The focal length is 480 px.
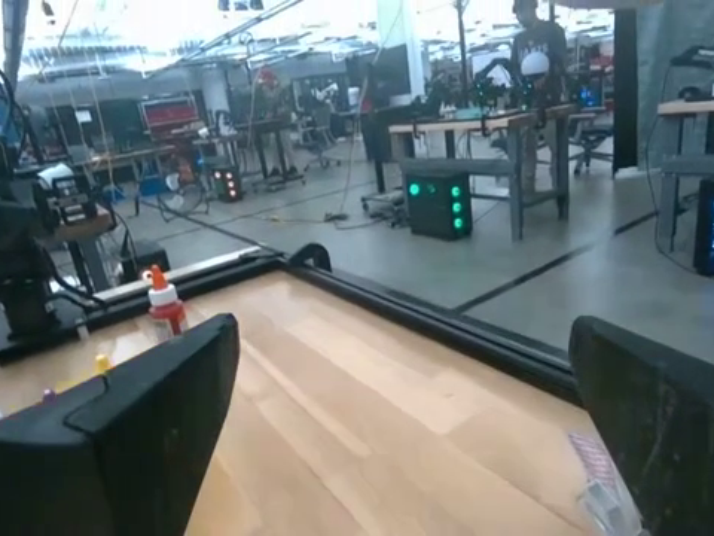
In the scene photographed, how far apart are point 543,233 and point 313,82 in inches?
115.53

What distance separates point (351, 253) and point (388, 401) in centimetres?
305.0

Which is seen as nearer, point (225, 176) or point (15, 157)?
point (15, 157)

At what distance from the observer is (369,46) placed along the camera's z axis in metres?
4.95

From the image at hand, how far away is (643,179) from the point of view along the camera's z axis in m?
4.16

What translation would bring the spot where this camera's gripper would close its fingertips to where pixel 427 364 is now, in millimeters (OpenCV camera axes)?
(57, 72, 351)

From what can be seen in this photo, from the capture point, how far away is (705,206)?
238.7 cm

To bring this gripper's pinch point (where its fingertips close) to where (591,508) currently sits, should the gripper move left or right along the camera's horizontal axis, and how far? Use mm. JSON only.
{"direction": "right", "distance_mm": 122}

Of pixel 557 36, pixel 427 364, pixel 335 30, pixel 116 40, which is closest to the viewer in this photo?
pixel 427 364

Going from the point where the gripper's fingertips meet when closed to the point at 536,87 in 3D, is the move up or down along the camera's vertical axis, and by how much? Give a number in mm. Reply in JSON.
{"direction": "up", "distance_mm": 1113}

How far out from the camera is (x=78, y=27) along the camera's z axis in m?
3.99

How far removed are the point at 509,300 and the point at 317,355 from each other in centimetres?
202.6

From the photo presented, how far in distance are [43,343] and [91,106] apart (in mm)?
4261

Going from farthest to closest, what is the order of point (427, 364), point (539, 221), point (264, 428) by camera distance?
point (539, 221)
point (427, 364)
point (264, 428)

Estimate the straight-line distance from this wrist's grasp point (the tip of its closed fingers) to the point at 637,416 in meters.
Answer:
0.05

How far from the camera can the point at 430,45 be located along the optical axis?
177.28 inches

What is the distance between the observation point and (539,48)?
3.00 metres

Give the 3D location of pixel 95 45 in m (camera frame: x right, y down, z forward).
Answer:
(-2.241, -1.908, 4.103)

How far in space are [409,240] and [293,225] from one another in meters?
1.20

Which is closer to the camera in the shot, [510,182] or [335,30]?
[510,182]

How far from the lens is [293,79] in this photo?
16.186 feet

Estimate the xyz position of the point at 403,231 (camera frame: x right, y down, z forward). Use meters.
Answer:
(0.368, -0.285, 3.806)

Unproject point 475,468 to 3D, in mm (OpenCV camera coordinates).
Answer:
(80, 135, 324)

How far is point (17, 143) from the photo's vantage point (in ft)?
1.76

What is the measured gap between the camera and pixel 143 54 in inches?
170.82

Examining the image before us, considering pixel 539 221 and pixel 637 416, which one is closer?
pixel 637 416

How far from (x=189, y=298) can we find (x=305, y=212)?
376.9cm
